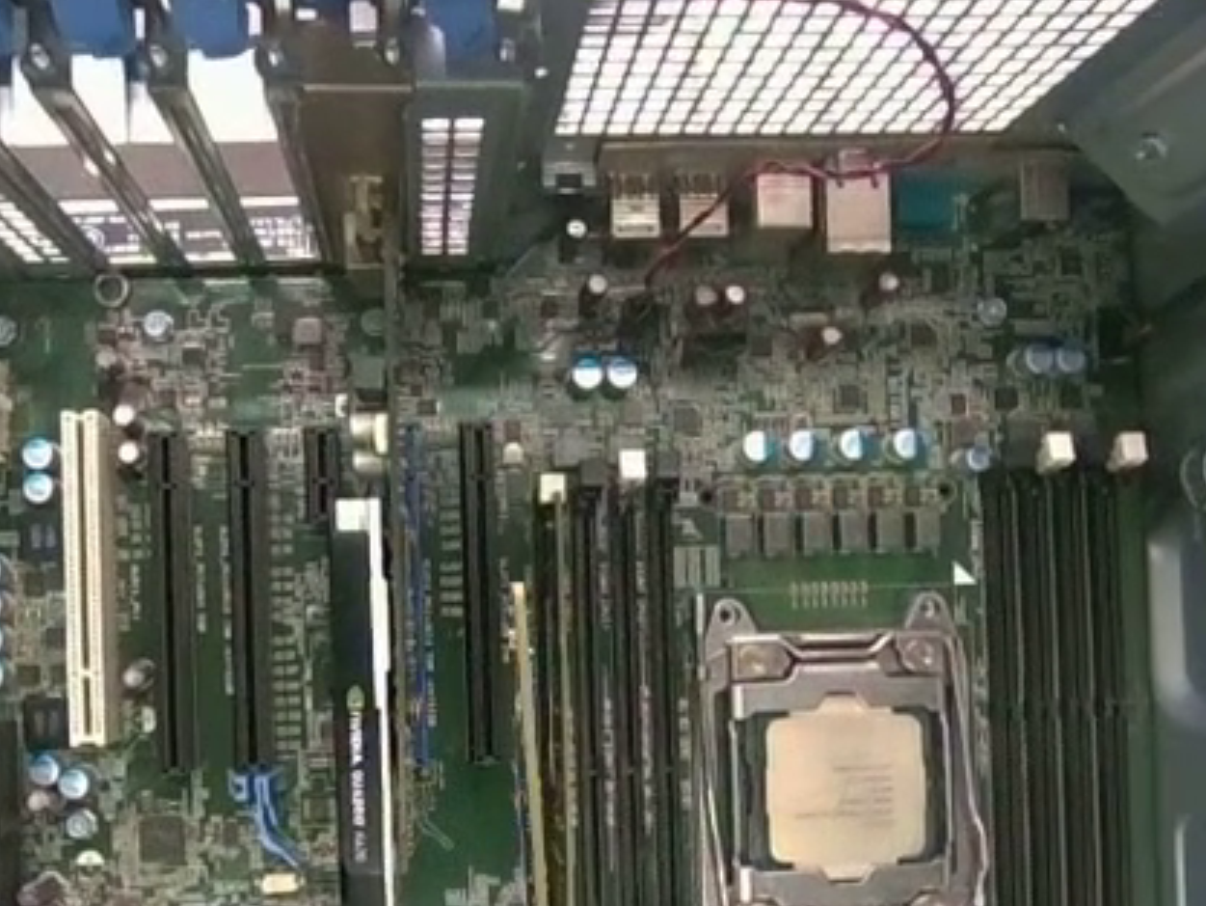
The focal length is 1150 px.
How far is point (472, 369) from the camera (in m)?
0.31
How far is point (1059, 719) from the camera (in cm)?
31.6
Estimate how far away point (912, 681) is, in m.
0.31
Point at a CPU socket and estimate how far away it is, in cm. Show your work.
Pixel: (834, 791)
Endpoints: (702, 787), (977, 783)
Apparent span = √((977 − 702)² + (787 − 783)²) = 275 px
Physical span ≈ 7.6 cm
Distance = focal length × physical span ÷ apparent span = 1150 × 7.6 ÷ 275 = 31.8 cm
